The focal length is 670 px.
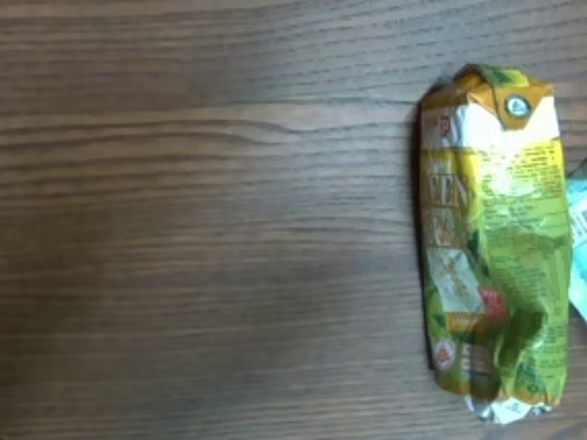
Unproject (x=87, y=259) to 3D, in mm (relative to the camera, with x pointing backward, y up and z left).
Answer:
(-302, -17, 89)

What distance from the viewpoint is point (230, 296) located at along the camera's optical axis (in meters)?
0.31

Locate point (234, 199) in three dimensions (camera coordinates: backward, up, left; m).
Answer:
(-0.301, 0.009, 0.025)

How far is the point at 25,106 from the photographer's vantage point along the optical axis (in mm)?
294

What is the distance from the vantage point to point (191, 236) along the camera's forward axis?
30.2 centimetres

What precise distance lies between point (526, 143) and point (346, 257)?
0.318ft

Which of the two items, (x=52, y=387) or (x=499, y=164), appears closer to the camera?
(x=499, y=164)

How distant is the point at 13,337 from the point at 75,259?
44 mm

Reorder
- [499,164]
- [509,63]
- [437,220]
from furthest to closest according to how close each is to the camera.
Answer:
[509,63]
[437,220]
[499,164]

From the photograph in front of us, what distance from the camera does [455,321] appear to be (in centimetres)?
28.8

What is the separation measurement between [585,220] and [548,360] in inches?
2.82

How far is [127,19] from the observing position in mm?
292

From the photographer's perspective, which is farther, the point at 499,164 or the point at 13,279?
the point at 13,279

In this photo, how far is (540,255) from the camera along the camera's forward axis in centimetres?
25.1

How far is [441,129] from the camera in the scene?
0.880 feet

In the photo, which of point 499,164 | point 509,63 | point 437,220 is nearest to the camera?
point 499,164

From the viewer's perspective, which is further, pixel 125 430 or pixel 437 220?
pixel 125 430

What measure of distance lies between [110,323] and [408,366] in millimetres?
137

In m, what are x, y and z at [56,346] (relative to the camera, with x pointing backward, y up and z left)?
(-0.306, -0.056, 0.103)

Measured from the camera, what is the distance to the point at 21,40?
0.956 feet

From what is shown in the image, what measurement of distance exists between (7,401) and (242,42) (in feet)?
0.62

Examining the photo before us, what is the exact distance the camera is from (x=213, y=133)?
29.8cm

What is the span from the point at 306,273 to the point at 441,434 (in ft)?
0.34
